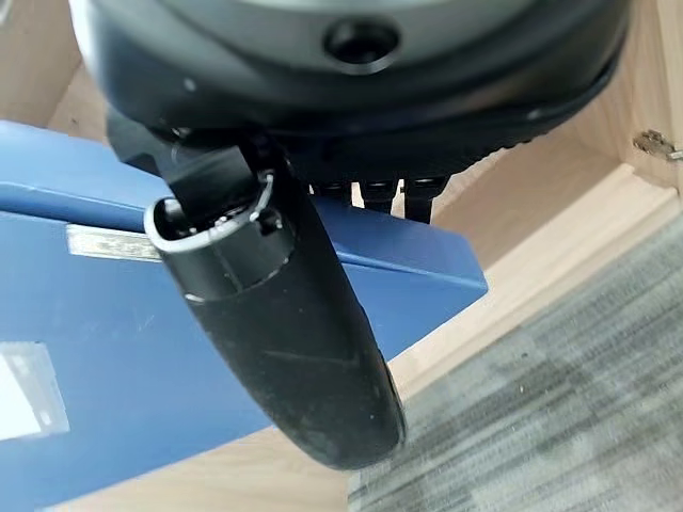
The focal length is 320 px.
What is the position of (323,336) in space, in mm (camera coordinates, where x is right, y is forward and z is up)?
(-4, 77, -16)

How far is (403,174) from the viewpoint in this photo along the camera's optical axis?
82mm

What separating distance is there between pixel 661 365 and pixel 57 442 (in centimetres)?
72.6

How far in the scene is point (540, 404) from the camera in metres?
0.58

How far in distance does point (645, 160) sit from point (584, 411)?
42.0cm

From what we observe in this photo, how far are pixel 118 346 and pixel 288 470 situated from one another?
0.61 m

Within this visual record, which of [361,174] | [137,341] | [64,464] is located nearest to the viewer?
[361,174]

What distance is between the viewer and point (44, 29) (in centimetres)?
32.5

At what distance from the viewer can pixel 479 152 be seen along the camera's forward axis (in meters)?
0.07

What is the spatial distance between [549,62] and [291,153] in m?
0.05

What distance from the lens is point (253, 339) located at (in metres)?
0.07

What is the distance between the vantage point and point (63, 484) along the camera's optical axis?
226 mm

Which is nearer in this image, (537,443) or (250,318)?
(250,318)

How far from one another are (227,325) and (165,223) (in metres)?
0.02

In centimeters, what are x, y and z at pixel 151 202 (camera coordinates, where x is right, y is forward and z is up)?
(-5.4, 9.1, 1.8)

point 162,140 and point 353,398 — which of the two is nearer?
point 162,140

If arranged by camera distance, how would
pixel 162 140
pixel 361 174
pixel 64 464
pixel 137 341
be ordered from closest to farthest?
pixel 162 140 < pixel 361 174 < pixel 137 341 < pixel 64 464

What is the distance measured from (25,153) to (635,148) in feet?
2.35

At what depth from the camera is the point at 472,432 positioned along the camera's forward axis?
2.105 feet

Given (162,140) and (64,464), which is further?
(64,464)

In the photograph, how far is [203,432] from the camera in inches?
8.96

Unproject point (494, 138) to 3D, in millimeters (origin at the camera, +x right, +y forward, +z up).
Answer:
(31, 66, 26)

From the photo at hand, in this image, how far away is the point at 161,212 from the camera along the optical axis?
0.209ft
